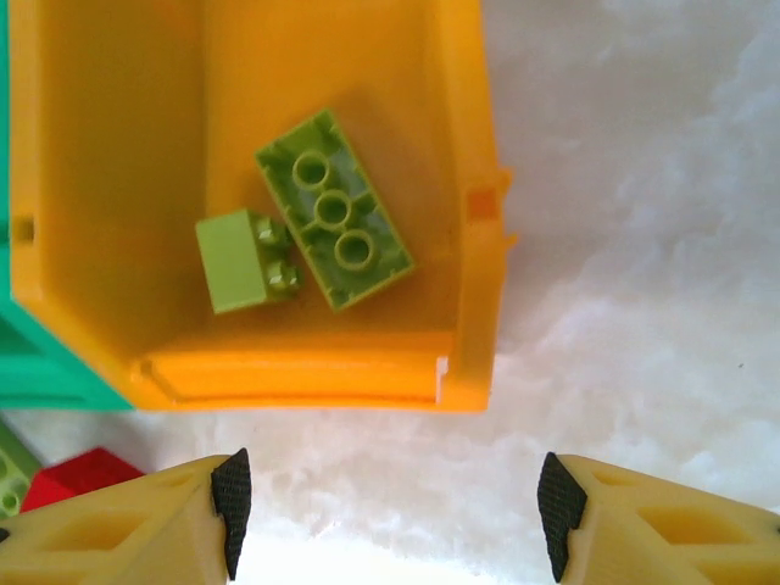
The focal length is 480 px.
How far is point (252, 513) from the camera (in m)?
0.20
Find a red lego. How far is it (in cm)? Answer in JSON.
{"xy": [95, 469], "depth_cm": 19.2}
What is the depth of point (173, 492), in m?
0.07
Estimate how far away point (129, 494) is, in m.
0.07
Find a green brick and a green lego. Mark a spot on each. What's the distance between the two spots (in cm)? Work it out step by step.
Green brick: at (20, 463), depth: about 20.5 cm
Green lego: at (356, 255), depth: about 16.7 cm
Gap in the image plane: about 17.2 cm
Depth gap = 20.5 - 16.7 = 3.8 cm
Total distance = sqrt(gap in the image plane^2 + depth gap^2) = sqrt(17.2^2 + 3.8^2) = 17.6 cm
